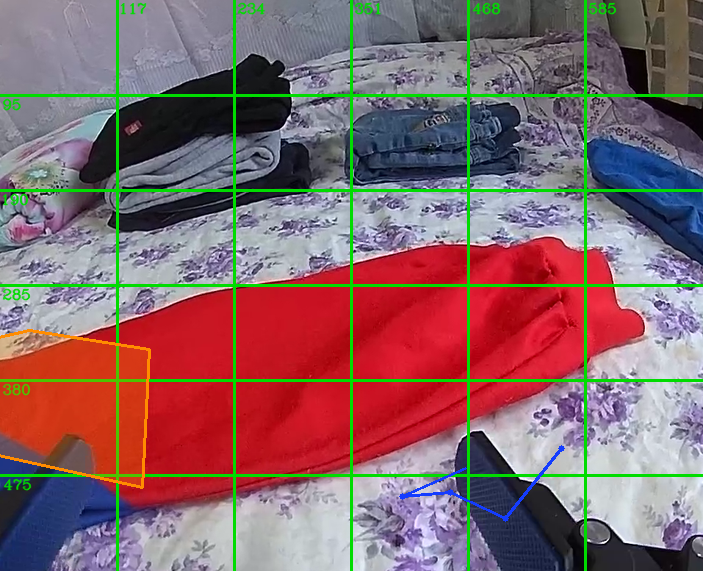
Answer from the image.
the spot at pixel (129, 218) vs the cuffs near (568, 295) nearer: the cuffs near (568, 295)
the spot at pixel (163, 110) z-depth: 20.4 inches
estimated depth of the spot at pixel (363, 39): 31.5 inches
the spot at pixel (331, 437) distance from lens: 7.9 inches
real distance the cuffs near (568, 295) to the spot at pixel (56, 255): 21.9 inches
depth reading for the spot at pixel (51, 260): 18.6 inches
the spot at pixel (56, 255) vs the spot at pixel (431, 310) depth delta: 9.0 inches
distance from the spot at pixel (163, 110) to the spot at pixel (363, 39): 18.3 inches
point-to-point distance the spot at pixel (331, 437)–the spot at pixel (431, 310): 3.8 inches
